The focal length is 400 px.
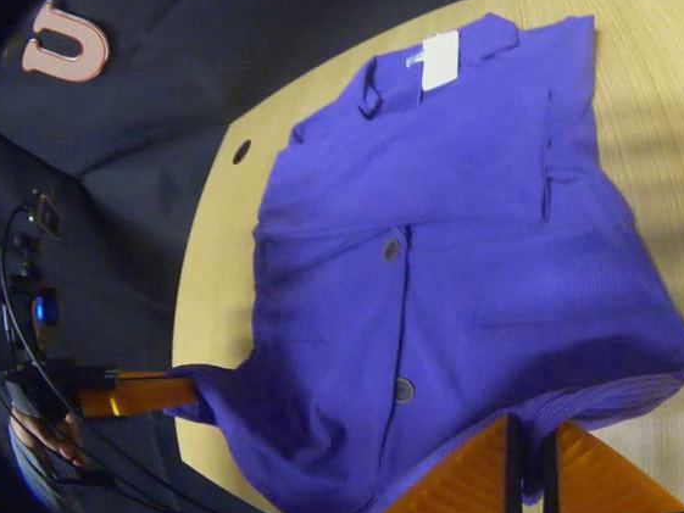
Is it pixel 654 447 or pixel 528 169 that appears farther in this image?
pixel 528 169

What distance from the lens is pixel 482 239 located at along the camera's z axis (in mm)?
260

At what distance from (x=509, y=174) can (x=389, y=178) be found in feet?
0.38

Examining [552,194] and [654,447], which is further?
[552,194]

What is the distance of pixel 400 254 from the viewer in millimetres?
306

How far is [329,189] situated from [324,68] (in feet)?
1.20

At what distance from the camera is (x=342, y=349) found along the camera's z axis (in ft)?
1.05

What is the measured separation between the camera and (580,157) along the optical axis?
226mm

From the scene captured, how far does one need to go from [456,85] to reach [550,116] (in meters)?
0.13

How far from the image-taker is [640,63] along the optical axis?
224 mm

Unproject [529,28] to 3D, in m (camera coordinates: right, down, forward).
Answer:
(0.175, -0.297, 0.335)

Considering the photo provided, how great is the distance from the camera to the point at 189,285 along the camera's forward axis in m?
0.68

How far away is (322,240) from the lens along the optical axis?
377 millimetres

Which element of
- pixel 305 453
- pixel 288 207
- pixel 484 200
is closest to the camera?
pixel 484 200

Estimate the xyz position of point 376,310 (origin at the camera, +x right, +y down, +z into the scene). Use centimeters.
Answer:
(2.6, 4.7, 30.6)

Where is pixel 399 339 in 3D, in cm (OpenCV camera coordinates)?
(4.0, 6.9, 28.1)

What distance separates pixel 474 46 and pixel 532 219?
0.27 meters

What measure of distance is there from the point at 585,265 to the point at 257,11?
1.931 ft

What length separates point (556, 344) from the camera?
0.20 m

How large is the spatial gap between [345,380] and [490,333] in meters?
0.13

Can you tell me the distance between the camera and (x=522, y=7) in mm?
359

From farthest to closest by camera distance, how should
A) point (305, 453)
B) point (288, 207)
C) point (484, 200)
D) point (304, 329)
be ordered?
point (288, 207), point (304, 329), point (305, 453), point (484, 200)

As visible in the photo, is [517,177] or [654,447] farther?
[517,177]
